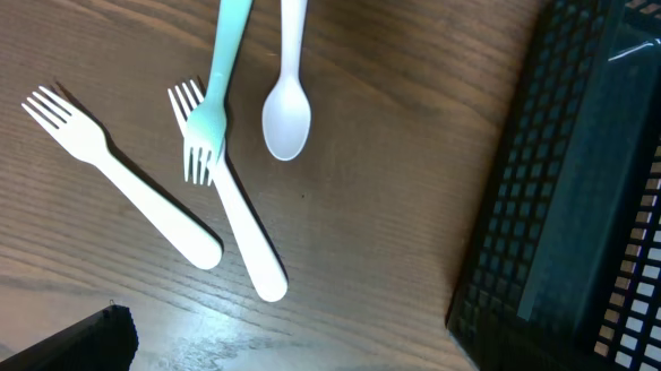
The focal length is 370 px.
Laterally, the black basket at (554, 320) lies away from the gripper tips by 0.192 m to the right.
To point right at the white spoon at (288, 110), I need to shift 0.009 m to the left and 0.015 m up.
The axial distance from the jaws to the black basket is 0.137 m.
The along-axis distance from the fingertips to the white spoon at (288, 110) works out to 0.181 m.
